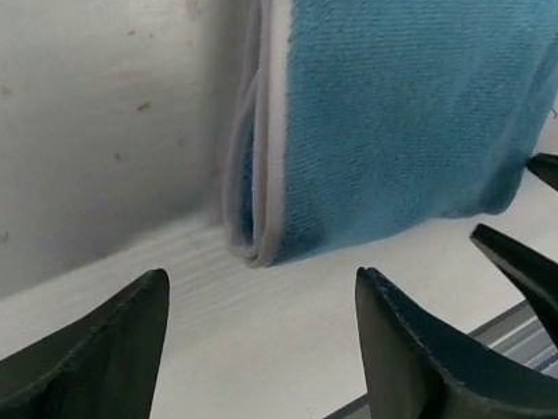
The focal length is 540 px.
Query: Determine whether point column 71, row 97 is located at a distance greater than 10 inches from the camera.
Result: No
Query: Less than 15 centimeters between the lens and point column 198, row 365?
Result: No
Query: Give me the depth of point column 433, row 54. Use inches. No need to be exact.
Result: Around 6 inches
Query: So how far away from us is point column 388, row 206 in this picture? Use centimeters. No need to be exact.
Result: Around 17 centimeters
